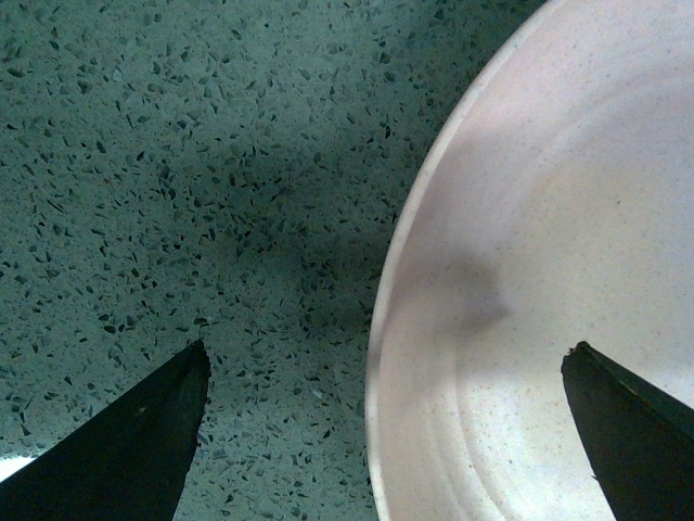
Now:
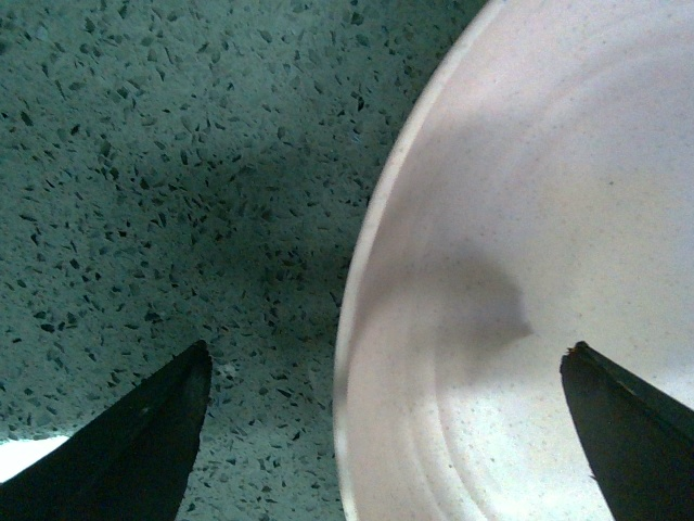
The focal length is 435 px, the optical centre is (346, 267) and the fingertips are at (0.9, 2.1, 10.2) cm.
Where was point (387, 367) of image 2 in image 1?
[412, 369]
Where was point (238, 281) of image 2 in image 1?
[276, 290]
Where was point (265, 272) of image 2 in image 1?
[300, 282]
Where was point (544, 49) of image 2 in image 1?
[553, 83]
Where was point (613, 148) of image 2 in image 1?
[619, 170]
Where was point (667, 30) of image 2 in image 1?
[667, 64]
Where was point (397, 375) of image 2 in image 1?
[421, 378]
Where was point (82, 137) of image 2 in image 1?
[146, 162]
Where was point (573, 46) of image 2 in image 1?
[579, 79]
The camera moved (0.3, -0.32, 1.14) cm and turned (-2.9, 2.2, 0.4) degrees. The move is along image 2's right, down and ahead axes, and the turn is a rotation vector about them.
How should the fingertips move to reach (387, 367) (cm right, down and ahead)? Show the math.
Match in image 1: (412, 369)
Lens distortion: small
With the camera's turn undone = (412, 369) rotated by (2.9, -2.2, -0.4) degrees = (395, 345)
Disparity in y = 345 - 367 = -22 px
Pixels from centre = 345 - 267 = 78 px
Depth = (focal length * move down - pixels from centre * move ahead) / disparity = (435 * (-0.32) - 78 * 1.14) / (-22) = (-139.2 - 88.92) / (-22) = -228.12 / (-22) = 10.4 cm
Right of the camera = (x - centre x) * depth / focal length = (387 - 346) * 10.4 / 435 = 1.0 cm
Down from the camera = (y - centre y) * depth / focal length = (367 - 267) * 10.4 / 435 = 2.4 cm
From the fingertips = (right, down, depth) - fingertips = (1.0, 2.4, 10.4) - (0.9, 2.1, 10.2) = (0.1, 0.3, 0.2) cm
Would closing now pinch that exact spot? yes
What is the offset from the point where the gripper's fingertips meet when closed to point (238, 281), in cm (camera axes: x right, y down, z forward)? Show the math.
Match in image 1: (276, 290)
Lens distortion: small
With the camera's turn undone = (276, 290) rotated by (2.9, -2.2, -0.4) degrees = (259, 269)
Disparity in x = 259 - 238 = 21 px
Pixels from centre = 259 - 346 = -87 px
Depth = (focal length * move right - pixels from centre * move ahead) / disparity = (435 * 0.3 - (-87) * 1.14) / 21 = (130.5 - (-99.18)) / 21 = 229.68 / 21 = 10.9 cm
Right of the camera = (x - centre x) * depth / focal length = (238 - 346) * 10.9 / 435 = -2.7 cm
Down from the camera = (y - centre y) * depth / focal length = (281 - 267) * 10.9 / 435 = 0.4 cm
From the fingertips = (right, down, depth) - fingertips = (-2.7, 0.4, 10.9) - (0.9, 2.1, 10.2) = (-3.6, -1.7, 0.7) cm
Would closing now pinch that exact spot? no
